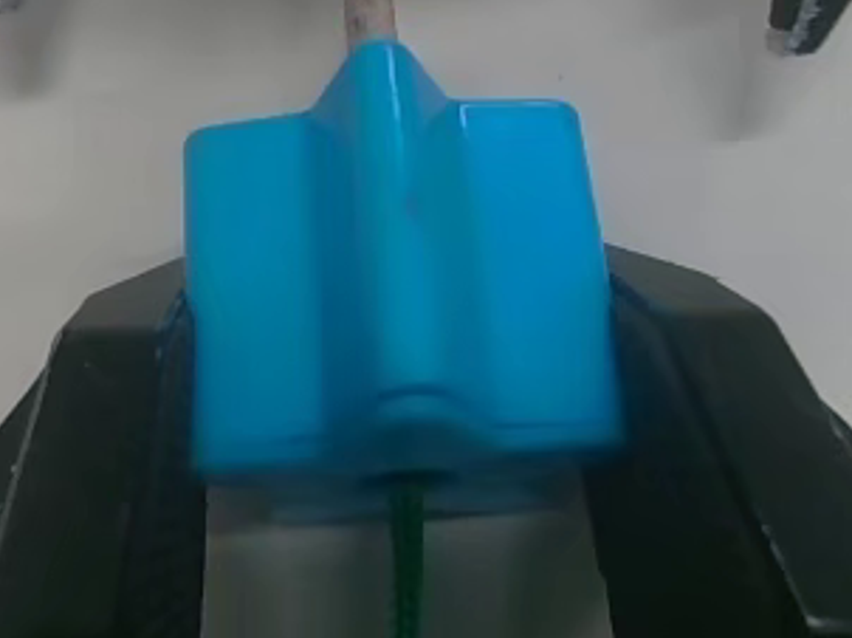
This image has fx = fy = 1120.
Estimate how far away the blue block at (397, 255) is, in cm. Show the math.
Actual size ~ 3.1 cm
Endpoints: (387, 40), (409, 471)
Size in pixels = sqrt((409 - 387)**2 + (471 - 40)**2) = 432 px
Distance from the camera = focal length * actual size / size in pixels = 1120 * 3.1 / 432 = 8.0 cm
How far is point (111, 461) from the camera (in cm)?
6.6
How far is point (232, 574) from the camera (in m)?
0.093
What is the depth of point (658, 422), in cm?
7.1
